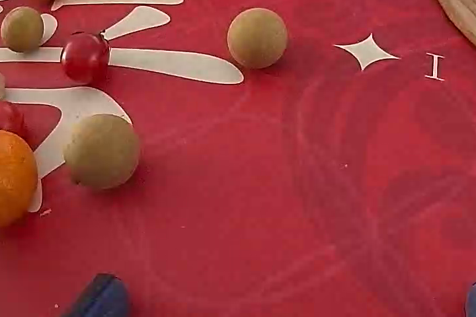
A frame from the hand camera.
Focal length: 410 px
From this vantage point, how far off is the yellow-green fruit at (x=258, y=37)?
About 155 mm.

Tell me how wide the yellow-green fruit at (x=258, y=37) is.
About 24 mm.

